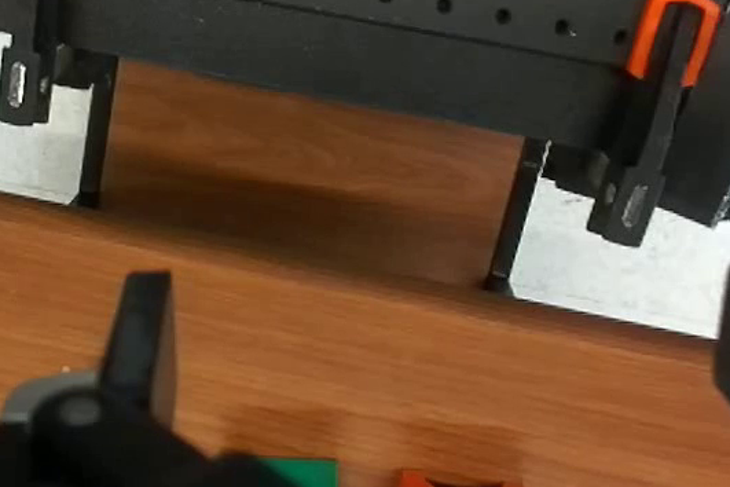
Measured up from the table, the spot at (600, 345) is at 0.0 inches.
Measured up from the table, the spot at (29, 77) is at 0.8 inches.
